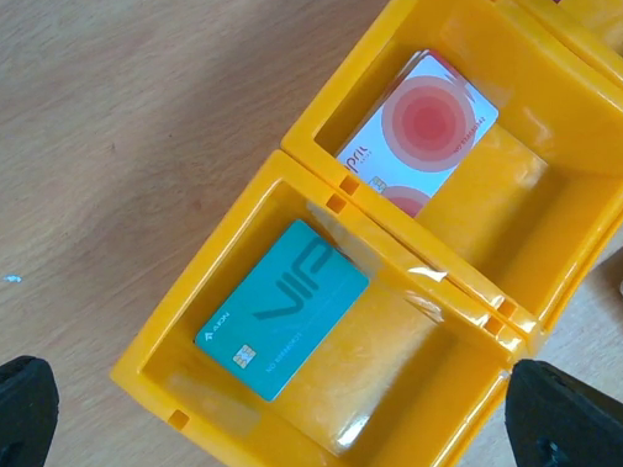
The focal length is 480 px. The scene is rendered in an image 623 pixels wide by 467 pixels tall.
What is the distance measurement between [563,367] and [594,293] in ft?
0.16

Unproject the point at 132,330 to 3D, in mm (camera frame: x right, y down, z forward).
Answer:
(-101, 55, 269)

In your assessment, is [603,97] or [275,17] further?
[275,17]

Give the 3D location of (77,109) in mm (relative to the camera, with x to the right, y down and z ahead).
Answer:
(-133, -71, 263)

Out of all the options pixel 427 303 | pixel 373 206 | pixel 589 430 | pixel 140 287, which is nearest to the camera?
pixel 589 430

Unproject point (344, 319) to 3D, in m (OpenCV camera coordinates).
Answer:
(0.019, 0.050, 0.286)

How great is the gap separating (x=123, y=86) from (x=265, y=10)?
0.10 m

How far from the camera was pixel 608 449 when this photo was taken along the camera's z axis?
69mm

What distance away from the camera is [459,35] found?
24.9 cm

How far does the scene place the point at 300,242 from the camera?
0.26m

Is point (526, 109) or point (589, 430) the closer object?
point (589, 430)

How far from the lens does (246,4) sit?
27.8 cm

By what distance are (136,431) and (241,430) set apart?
3.48 inches

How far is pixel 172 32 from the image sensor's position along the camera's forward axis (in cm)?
27.1

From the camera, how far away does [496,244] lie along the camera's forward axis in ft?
0.99

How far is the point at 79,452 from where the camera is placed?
264 mm

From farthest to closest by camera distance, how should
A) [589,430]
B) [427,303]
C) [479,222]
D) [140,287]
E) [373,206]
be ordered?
[479,222]
[140,287]
[427,303]
[373,206]
[589,430]

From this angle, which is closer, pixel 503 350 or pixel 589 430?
pixel 589 430

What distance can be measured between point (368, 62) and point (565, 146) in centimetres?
13.7

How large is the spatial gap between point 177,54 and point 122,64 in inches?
1.24

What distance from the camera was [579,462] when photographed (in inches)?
3.00

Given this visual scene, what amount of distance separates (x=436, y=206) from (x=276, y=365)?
0.13 m

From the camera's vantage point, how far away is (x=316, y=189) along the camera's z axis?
0.677ft
